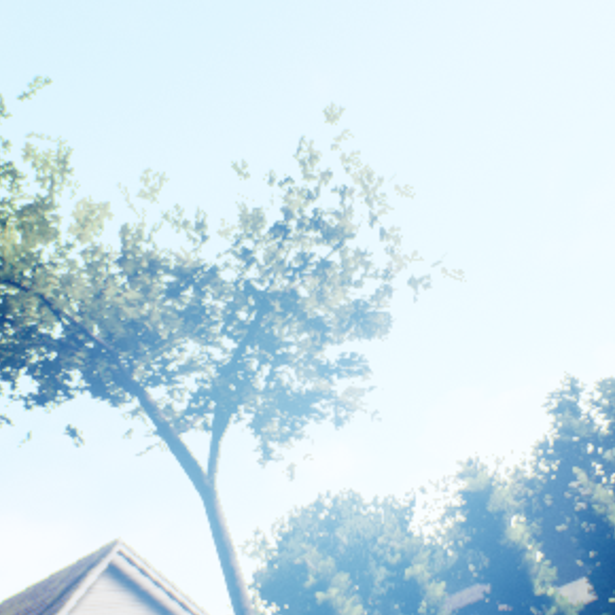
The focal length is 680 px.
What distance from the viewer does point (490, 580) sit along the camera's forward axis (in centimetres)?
3265

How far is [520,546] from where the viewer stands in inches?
1269

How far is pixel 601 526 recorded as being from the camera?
30.9 meters

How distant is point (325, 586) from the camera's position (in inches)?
1496

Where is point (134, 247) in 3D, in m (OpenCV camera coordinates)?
(-4.99, -1.65, 21.61)

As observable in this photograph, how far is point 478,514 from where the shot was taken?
111ft

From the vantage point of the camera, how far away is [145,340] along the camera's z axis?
84.8 ft

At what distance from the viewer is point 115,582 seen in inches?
1094

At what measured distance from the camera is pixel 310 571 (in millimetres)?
37921

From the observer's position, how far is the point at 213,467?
20804 millimetres
